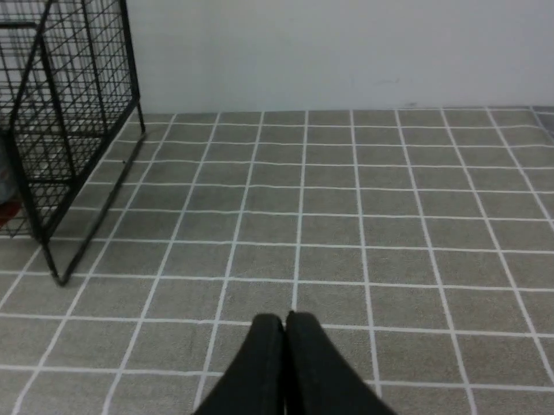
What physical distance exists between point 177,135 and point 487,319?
1.132 ft

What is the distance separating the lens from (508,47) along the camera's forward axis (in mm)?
548

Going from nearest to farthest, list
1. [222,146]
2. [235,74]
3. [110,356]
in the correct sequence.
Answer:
[110,356] → [222,146] → [235,74]

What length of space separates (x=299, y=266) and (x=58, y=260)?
0.570 feet

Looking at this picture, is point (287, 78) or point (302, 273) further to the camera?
point (287, 78)

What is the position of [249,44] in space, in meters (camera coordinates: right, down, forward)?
(-0.028, -0.169, 0.545)

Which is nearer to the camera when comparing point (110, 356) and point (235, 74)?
point (110, 356)

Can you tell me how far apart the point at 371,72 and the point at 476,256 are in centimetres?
26.3

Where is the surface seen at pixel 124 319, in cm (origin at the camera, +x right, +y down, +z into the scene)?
(-9.6, 7.1, 32.8)

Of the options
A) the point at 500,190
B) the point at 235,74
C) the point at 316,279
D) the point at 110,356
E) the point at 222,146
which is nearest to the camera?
the point at 110,356

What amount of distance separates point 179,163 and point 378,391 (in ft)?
0.951

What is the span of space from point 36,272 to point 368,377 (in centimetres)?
23.8

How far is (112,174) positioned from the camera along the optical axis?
18.67 inches

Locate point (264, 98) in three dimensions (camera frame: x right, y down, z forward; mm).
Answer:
(-14, -120, 580)

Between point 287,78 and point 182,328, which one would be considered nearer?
point 182,328

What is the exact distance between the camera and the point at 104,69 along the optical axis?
1.633 ft

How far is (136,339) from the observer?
1.032 ft

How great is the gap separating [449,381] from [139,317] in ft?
0.616

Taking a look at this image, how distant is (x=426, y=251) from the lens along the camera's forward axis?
0.380m

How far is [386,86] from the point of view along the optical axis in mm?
574

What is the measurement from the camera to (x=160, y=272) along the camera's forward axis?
0.365 metres

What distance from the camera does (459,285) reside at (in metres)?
0.351

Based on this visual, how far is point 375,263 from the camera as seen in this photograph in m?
0.370
